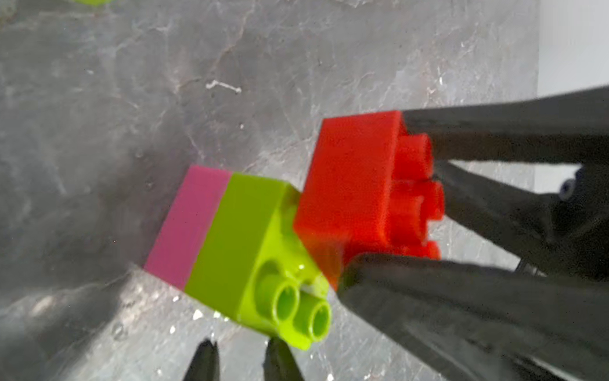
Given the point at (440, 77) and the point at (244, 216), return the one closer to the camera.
point at (244, 216)
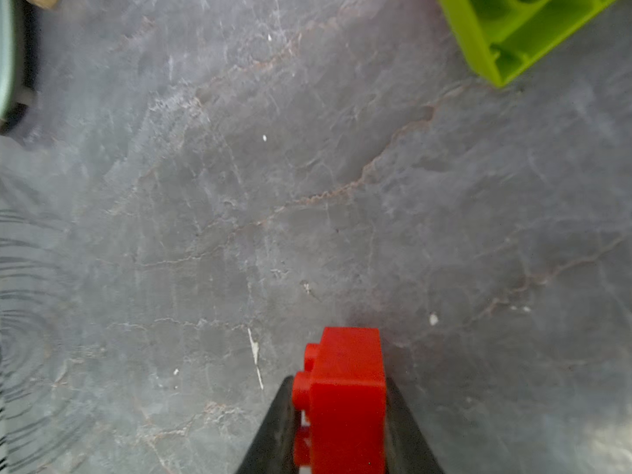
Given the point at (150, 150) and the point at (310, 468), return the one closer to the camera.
point at (310, 468)
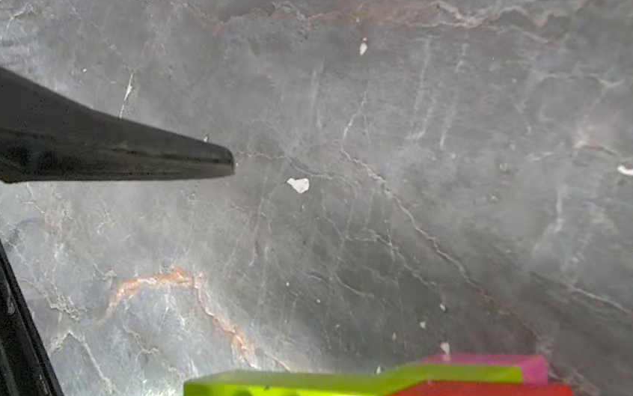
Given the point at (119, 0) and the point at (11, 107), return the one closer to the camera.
point at (11, 107)
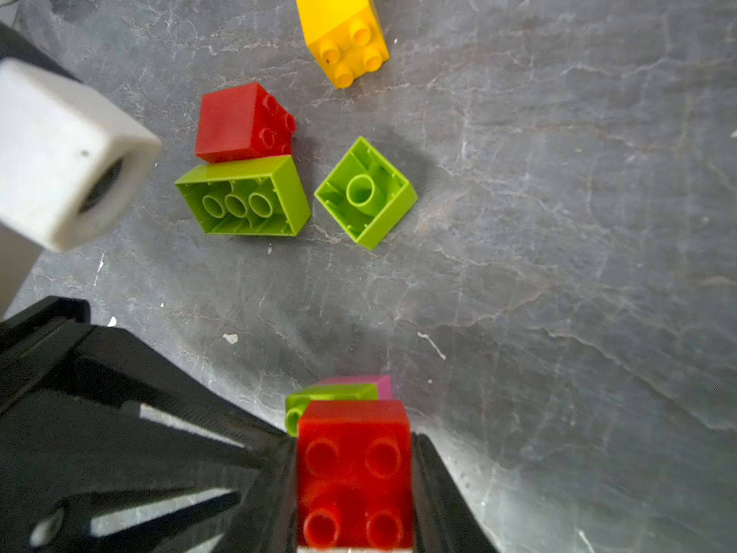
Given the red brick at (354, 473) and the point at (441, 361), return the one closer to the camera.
red brick at (354, 473)
